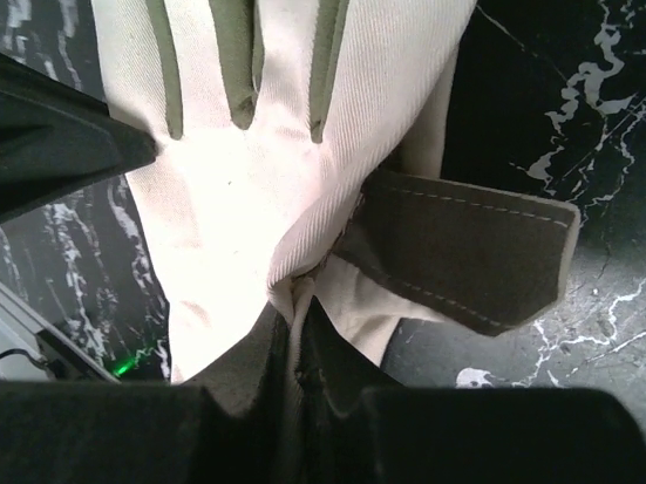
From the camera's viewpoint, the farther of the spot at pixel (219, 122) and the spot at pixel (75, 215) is the spot at pixel (75, 215).
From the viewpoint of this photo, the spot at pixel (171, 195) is 169 mm away.
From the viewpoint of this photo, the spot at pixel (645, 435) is 146 mm away.
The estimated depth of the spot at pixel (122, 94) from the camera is 157 mm.
